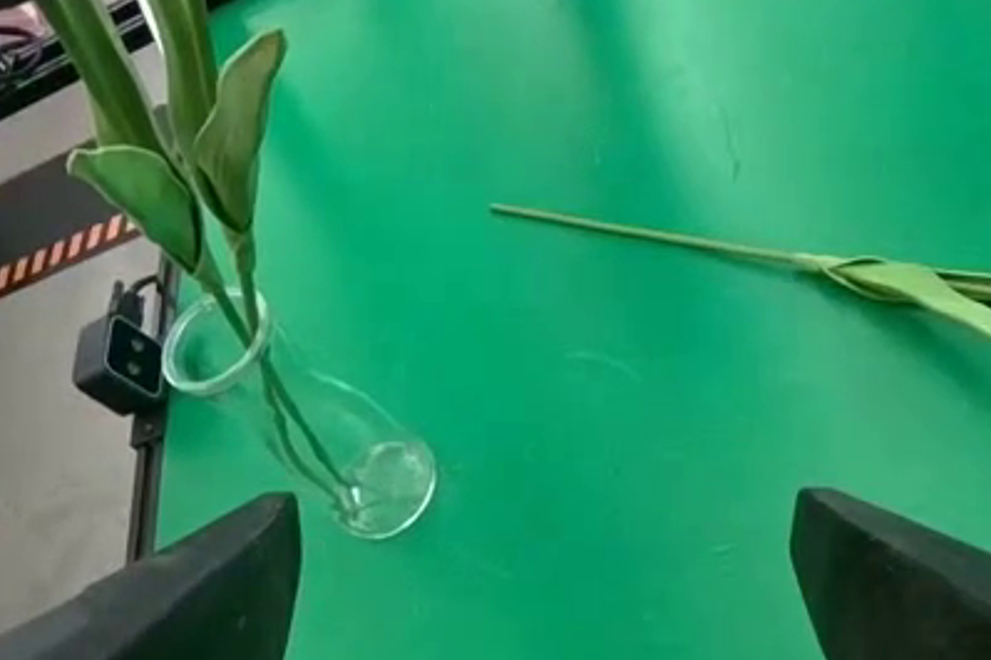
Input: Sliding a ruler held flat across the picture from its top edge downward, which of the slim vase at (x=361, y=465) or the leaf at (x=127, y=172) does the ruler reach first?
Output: The leaf
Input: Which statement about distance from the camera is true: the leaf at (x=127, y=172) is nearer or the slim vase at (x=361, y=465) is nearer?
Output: The leaf is nearer
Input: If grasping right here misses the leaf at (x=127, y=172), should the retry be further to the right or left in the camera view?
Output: Left
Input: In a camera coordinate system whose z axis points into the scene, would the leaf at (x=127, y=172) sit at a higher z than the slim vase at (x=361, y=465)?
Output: No
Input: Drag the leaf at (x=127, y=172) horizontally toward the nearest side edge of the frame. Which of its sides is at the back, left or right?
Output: Right
